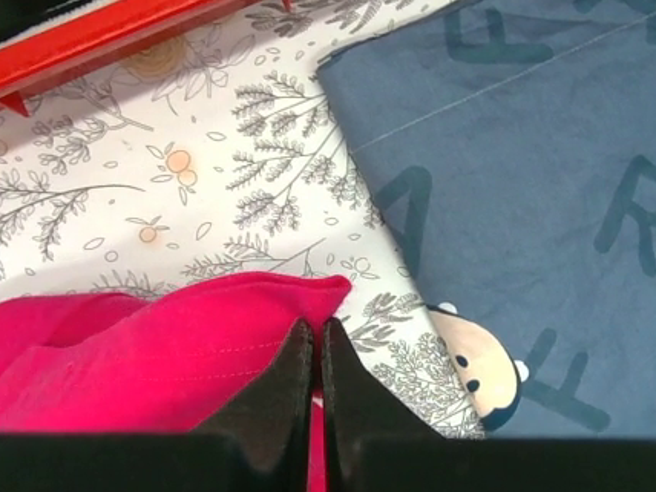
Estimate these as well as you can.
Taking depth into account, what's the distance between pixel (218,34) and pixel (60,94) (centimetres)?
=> 8.9 cm.
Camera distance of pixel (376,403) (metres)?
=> 0.092 m.
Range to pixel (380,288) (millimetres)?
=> 332 mm.
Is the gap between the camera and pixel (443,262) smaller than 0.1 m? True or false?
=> False.
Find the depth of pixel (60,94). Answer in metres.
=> 0.316 m.
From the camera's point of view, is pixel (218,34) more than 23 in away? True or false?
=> False.
